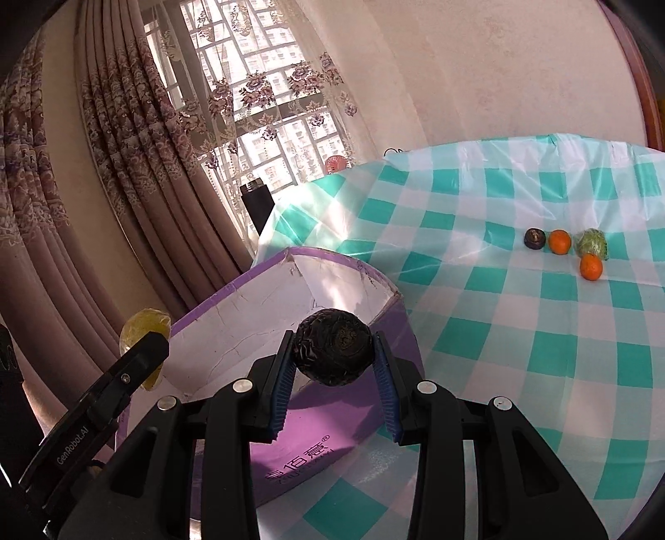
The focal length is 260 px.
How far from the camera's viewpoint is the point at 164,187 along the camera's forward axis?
0.659m

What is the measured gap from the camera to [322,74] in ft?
3.023

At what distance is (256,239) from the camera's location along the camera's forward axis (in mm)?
1053

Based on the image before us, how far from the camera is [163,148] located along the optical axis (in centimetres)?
61.1

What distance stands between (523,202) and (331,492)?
0.512 m

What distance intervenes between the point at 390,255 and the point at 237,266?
25.43 inches

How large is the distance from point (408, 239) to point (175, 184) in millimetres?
726

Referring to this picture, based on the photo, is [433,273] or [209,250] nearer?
[433,273]

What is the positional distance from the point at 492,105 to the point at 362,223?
778mm

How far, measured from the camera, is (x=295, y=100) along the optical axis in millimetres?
987

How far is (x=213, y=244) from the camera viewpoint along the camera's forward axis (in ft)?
2.565

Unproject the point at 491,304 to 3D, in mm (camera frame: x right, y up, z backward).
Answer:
(203, -38, -284)

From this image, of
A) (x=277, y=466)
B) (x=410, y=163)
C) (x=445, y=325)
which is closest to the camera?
(x=277, y=466)

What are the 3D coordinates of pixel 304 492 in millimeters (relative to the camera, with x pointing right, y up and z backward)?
(-29, -206, -177)

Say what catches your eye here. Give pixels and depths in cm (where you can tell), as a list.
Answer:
- green wrapped fruit (591, 244)
- dark wrinkled round fruit (333, 351): 10.5 cm
- teal-and-white checked tablecloth (520, 332): 22.8 cm

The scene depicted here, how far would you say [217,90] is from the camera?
2.458 feet

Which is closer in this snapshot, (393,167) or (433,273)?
(433,273)

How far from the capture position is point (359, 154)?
121.0 cm
